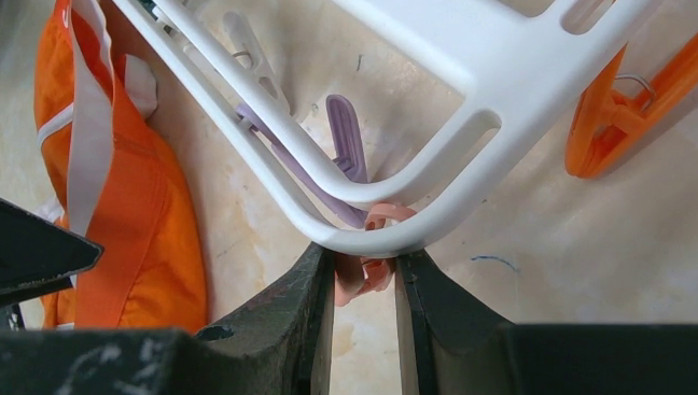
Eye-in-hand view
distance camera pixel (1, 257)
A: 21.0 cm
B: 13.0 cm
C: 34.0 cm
A
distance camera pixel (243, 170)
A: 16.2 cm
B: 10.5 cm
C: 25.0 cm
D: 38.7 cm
C
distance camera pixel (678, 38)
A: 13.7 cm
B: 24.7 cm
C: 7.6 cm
A
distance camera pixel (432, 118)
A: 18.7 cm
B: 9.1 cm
A
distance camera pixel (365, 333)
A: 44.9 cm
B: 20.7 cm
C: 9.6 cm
B
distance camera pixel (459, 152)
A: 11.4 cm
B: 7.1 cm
A
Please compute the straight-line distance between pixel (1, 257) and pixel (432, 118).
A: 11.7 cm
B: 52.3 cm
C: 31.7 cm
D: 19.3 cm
D
